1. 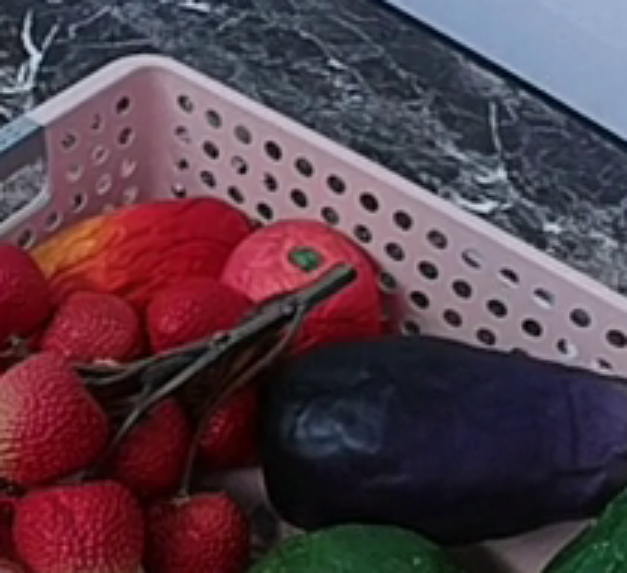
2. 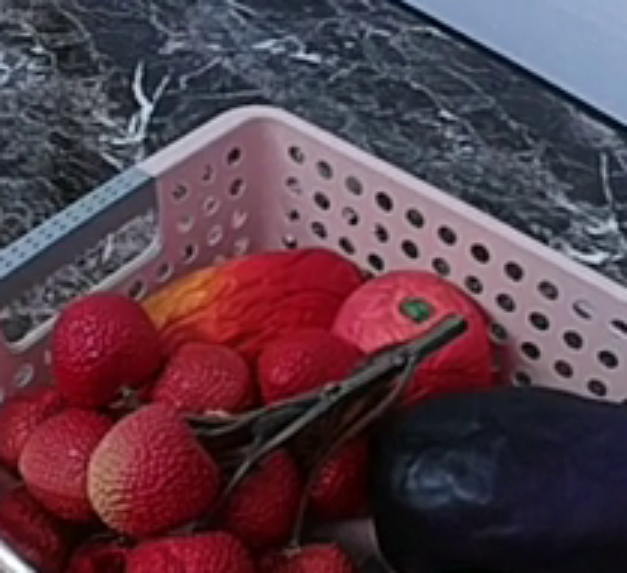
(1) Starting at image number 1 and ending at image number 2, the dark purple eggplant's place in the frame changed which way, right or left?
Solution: Right
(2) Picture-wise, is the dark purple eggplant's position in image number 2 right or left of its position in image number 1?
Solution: Right
